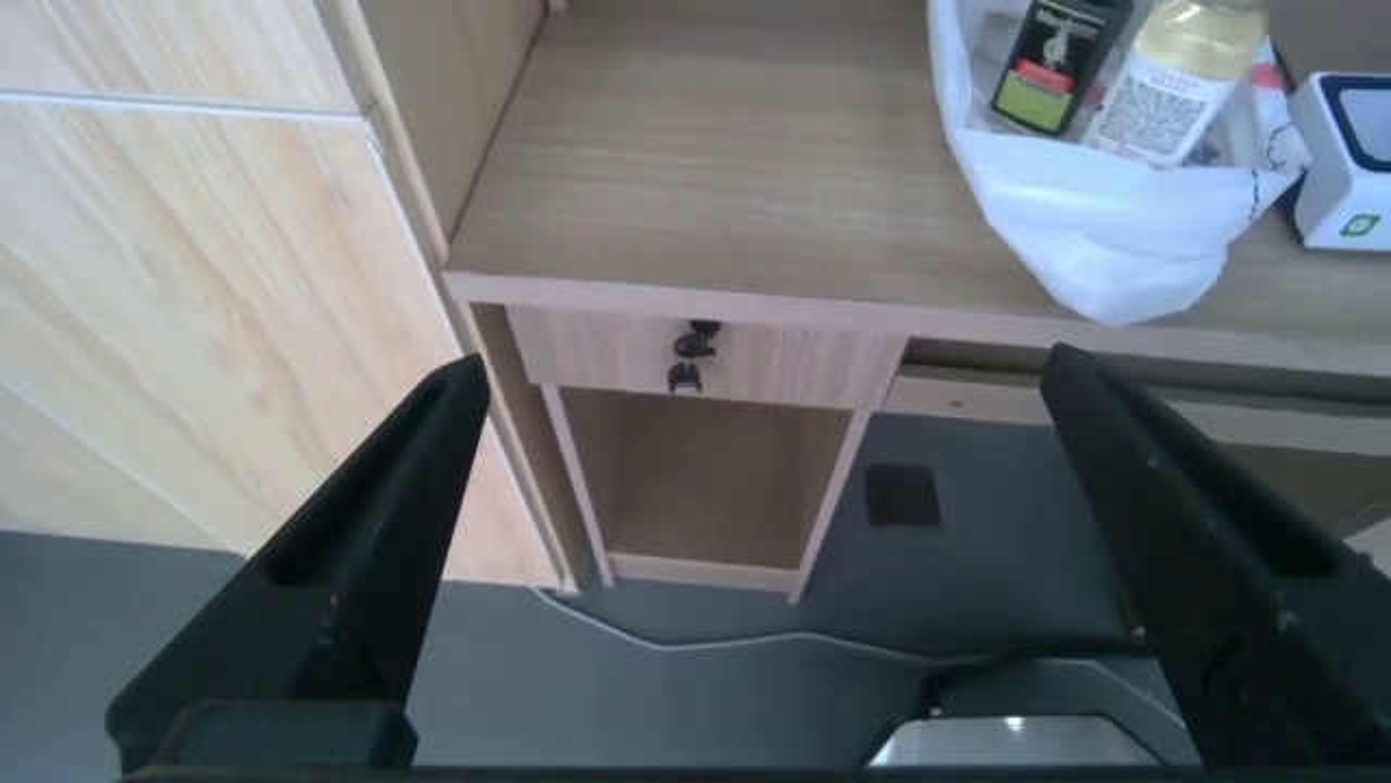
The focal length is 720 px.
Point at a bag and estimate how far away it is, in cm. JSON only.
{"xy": [1118, 229], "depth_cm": 42.7}
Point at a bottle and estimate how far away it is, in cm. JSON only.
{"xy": [1189, 57], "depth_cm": 39.8}
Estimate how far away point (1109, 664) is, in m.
1.045
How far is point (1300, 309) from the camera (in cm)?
47.3
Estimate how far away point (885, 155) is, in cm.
54.9
